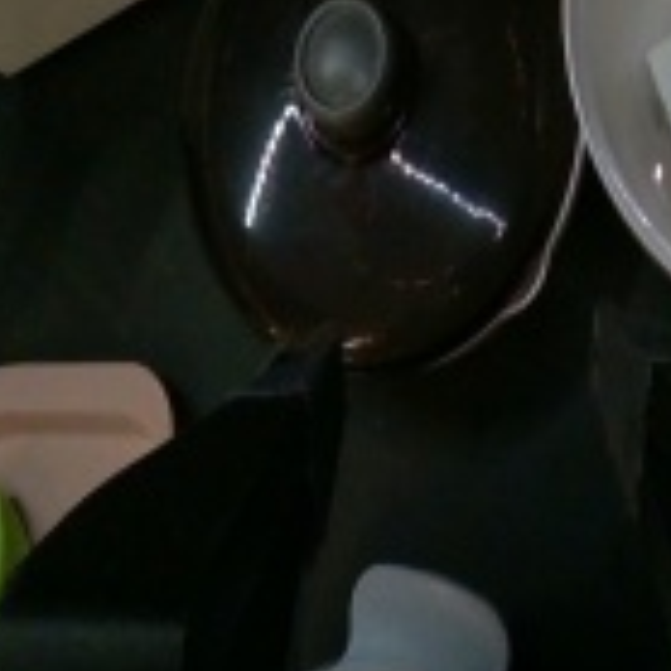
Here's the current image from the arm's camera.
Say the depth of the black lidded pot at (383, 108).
7.5 inches
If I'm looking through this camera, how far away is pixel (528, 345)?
8.9 inches
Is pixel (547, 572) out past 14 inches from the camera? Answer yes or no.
no
